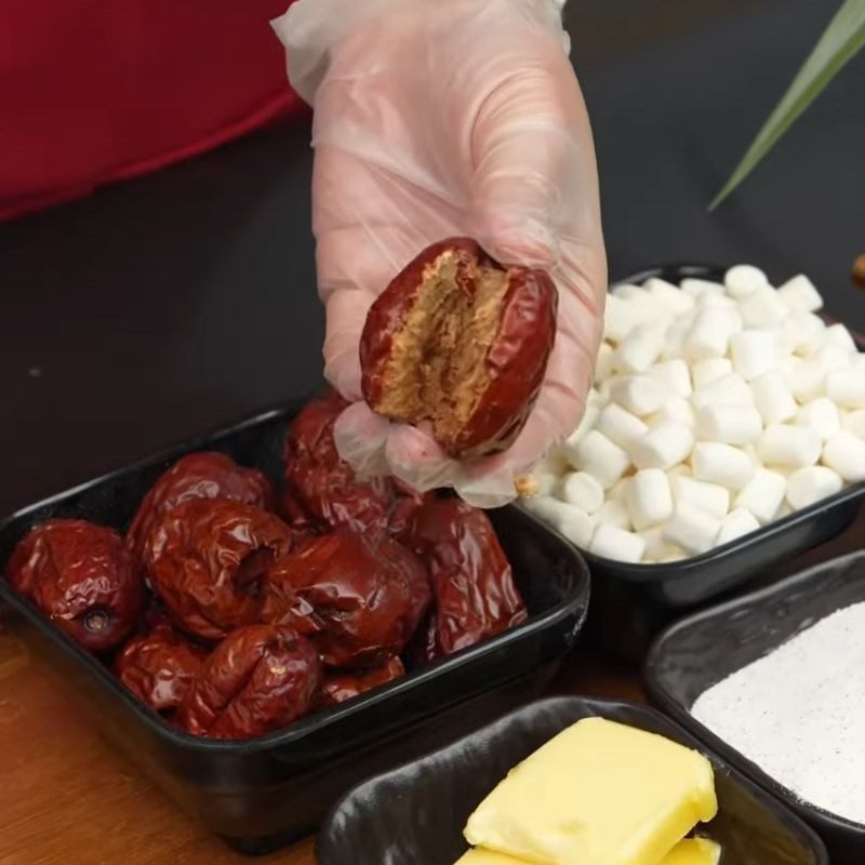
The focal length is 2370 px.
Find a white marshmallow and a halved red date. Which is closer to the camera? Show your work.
White marshmallow: at (729, 424), depth: about 68.4 cm
Halved red date: at (460, 346), depth: about 56.7 cm
Depths: 56.7 < 68.4
Answer: halved red date
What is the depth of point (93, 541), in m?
0.631
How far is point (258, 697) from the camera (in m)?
0.571
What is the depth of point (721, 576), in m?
0.640
